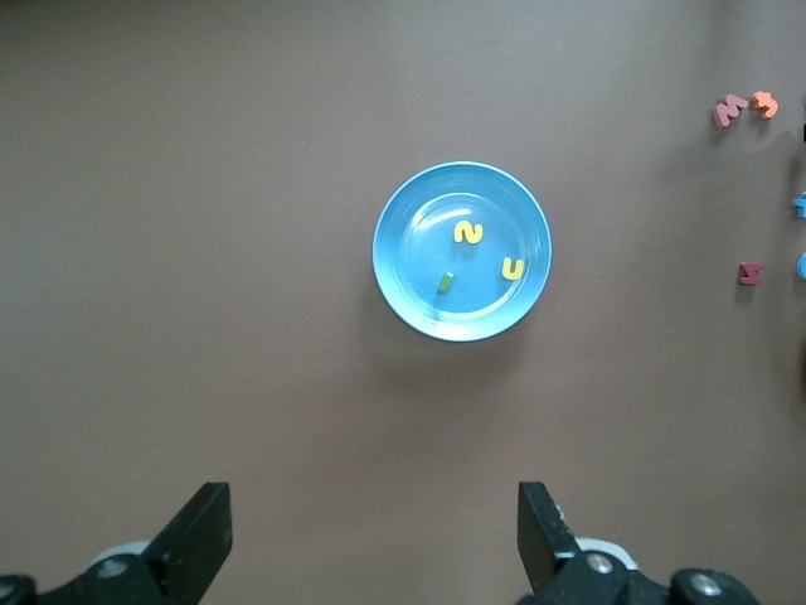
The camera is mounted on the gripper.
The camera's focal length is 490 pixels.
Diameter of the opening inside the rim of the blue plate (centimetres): 18.4
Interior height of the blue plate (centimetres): 2.0
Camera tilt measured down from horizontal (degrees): 85
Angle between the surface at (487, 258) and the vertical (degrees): 89
